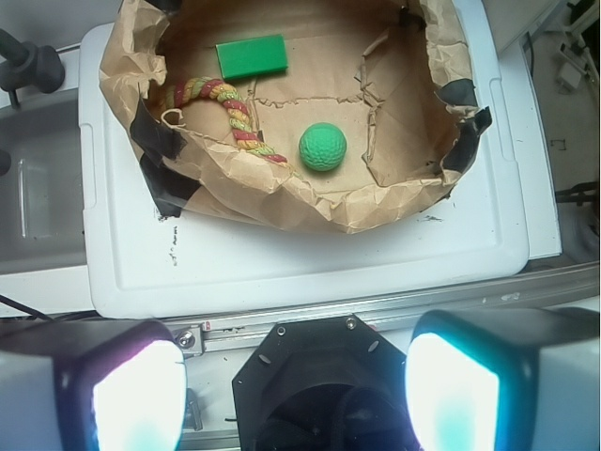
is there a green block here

Yep.

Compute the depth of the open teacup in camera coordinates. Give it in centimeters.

Open teacup not visible.

